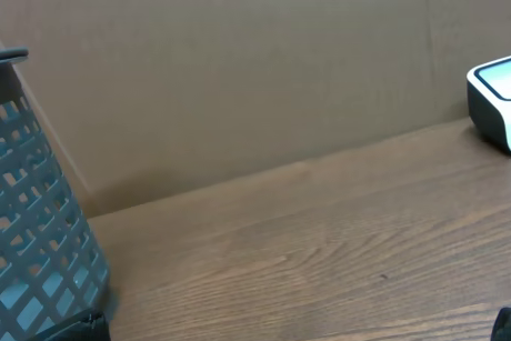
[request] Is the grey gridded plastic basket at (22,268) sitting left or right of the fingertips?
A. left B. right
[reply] A. left
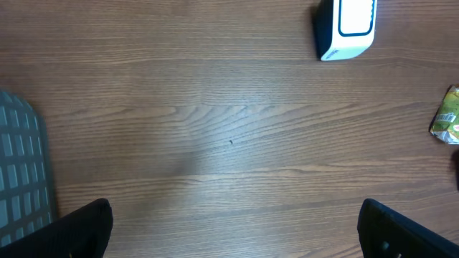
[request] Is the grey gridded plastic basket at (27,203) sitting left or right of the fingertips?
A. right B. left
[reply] B. left
